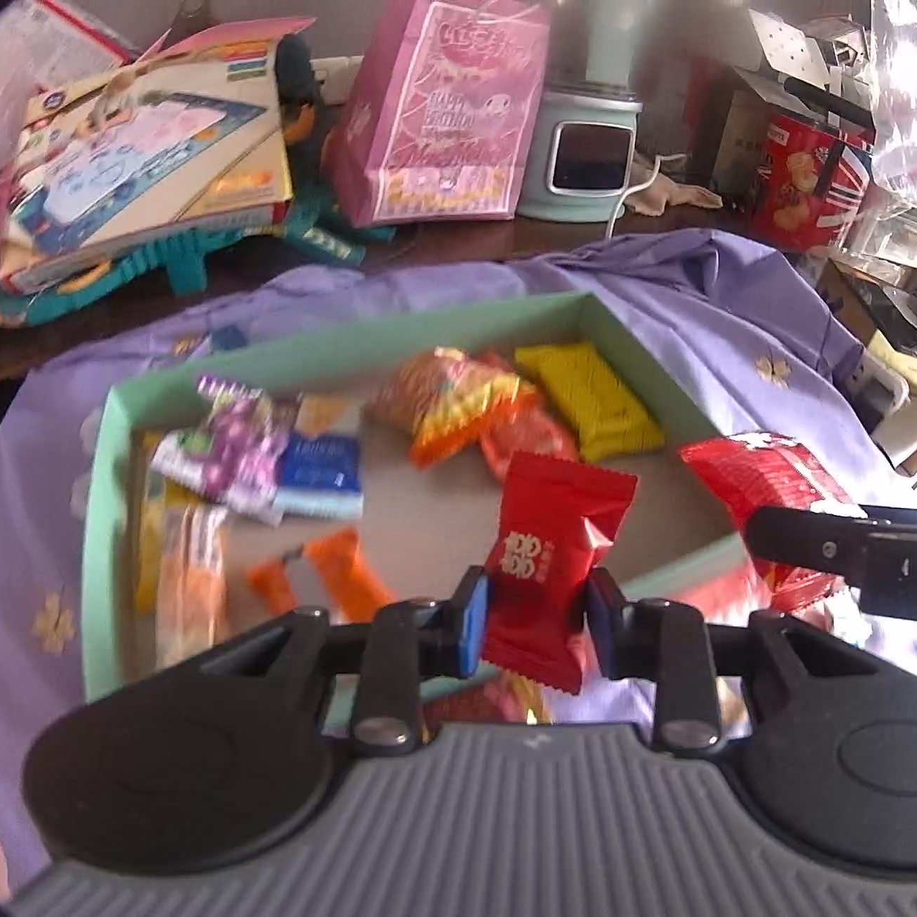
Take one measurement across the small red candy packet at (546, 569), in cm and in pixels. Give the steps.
True size ~ 6.5 cm
Opposite edges: (517, 673), (577, 462)
Size in the image = sqrt((577 - 517)**2 + (673 - 462)**2) = 219 px
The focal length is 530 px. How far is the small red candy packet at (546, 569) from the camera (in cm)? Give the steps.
Distance from the camera = focal length * true size / size in the image = 530 * 6.5 / 219 = 15.7 cm
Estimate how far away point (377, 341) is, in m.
0.362
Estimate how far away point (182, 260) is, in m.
0.409
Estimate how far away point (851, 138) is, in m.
0.583
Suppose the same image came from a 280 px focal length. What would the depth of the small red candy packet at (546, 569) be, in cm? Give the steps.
Distance from the camera = focal length * true size / size in the image = 280 * 6.5 / 219 = 8.3 cm
